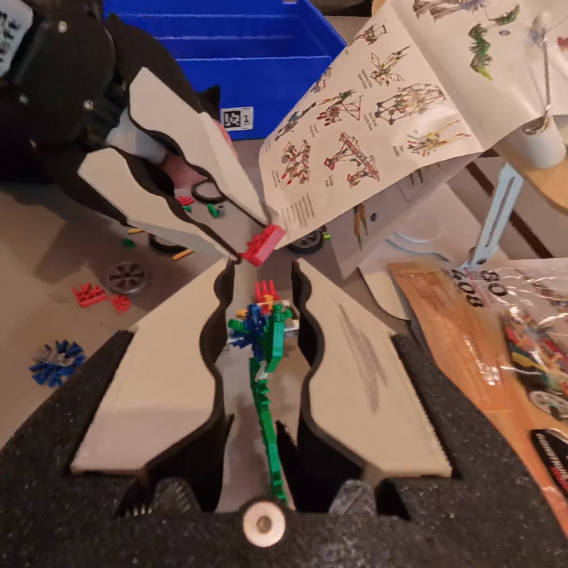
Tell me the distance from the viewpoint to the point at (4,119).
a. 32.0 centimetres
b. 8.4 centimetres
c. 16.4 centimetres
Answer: a.
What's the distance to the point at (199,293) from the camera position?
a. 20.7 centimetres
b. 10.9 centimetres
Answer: b.
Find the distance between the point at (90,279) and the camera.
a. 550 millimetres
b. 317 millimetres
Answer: b.
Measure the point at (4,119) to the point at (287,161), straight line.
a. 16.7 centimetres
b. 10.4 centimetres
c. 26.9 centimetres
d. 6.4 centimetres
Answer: c.
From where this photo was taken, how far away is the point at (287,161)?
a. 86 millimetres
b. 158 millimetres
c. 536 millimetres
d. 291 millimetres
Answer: d.
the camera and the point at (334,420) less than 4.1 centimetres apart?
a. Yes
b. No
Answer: b.
